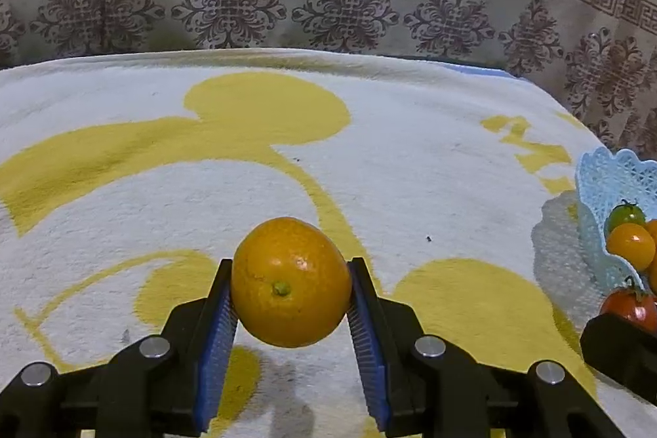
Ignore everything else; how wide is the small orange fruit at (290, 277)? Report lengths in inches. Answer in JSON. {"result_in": 1.2}
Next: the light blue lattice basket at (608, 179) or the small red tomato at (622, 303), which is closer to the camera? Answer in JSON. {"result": "small red tomato"}
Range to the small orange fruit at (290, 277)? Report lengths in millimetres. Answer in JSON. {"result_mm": 94}
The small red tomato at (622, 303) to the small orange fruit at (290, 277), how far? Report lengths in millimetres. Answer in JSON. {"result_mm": 110}
